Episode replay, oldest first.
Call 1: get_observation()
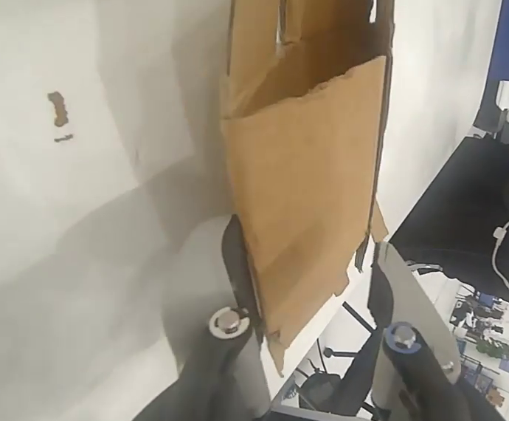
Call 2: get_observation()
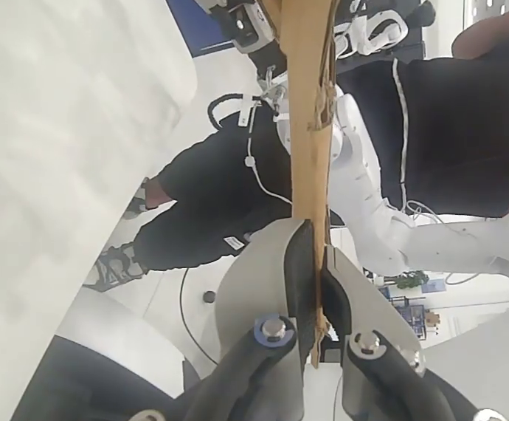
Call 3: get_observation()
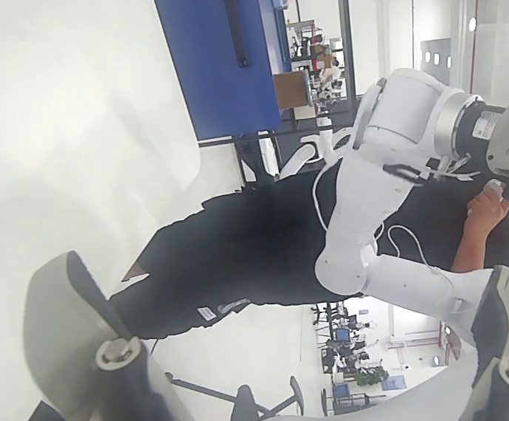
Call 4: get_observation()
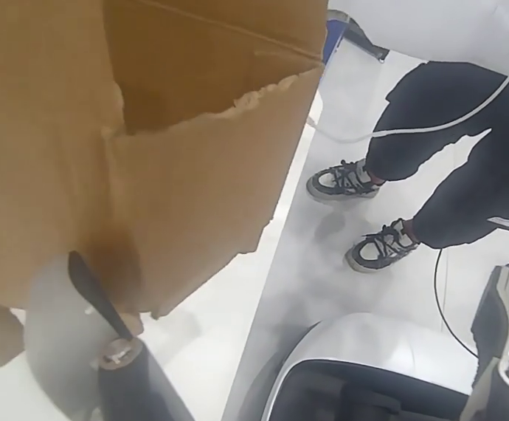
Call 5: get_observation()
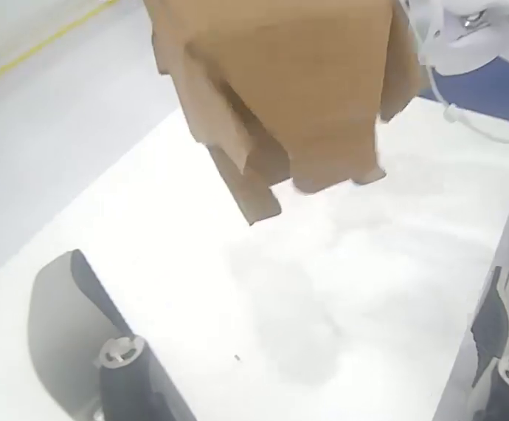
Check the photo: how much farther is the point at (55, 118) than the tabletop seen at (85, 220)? 1.648 m
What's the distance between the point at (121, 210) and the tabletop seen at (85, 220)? 0.057 m
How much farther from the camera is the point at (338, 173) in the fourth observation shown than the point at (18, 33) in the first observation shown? 1.185 m
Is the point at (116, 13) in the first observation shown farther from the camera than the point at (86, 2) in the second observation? no
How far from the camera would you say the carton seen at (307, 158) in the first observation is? 0.123 m
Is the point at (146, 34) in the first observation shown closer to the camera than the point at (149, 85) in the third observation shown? yes
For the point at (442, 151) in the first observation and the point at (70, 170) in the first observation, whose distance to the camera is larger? the point at (442, 151) in the first observation
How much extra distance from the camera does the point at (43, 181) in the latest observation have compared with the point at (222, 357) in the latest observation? 1.495 m
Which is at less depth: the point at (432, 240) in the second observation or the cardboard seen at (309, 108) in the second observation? the cardboard seen at (309, 108) in the second observation
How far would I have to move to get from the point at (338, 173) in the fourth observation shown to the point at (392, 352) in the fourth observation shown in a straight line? 0.722 m
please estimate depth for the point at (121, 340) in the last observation 0.088 m
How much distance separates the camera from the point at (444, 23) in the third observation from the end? 6.581 m
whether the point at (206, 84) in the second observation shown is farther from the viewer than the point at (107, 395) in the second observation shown yes
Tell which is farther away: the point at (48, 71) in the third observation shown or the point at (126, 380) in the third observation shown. the point at (48, 71) in the third observation shown
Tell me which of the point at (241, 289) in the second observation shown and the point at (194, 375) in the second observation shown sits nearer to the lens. the point at (241, 289) in the second observation shown
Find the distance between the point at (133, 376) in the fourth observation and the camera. 0.078 m
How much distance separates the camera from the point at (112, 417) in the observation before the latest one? 0.070 m
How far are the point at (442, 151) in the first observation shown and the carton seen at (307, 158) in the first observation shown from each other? 0.328 m
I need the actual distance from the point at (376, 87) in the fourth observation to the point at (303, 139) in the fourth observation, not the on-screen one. 1.427 m
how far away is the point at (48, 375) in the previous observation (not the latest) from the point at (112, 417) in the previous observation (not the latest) 0.021 m
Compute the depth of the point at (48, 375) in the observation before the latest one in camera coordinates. 0.081 m
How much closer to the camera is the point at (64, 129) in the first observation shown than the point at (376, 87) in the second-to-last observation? 1.631 m
